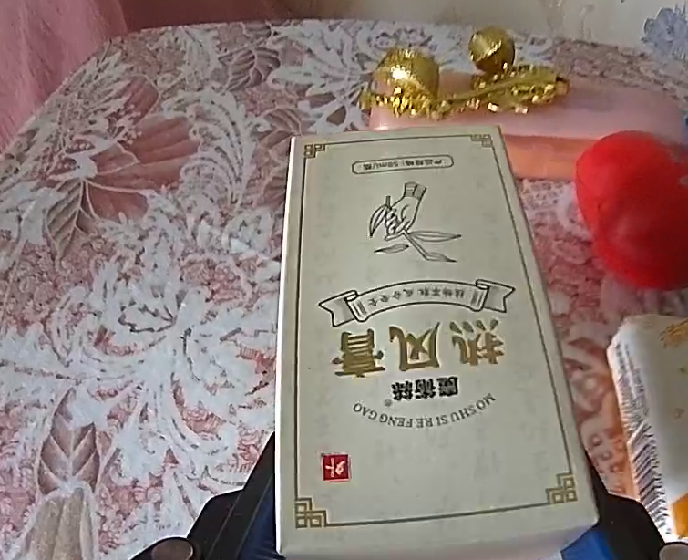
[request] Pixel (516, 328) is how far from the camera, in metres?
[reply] 0.097 metres
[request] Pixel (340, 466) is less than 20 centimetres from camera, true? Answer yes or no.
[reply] yes
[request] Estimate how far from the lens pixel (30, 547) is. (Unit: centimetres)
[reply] 14.9 centimetres
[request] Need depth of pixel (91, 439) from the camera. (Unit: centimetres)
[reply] 17.4 centimetres
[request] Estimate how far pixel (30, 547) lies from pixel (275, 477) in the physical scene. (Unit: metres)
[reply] 0.125 metres
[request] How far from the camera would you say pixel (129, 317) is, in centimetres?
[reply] 20.6 centimetres
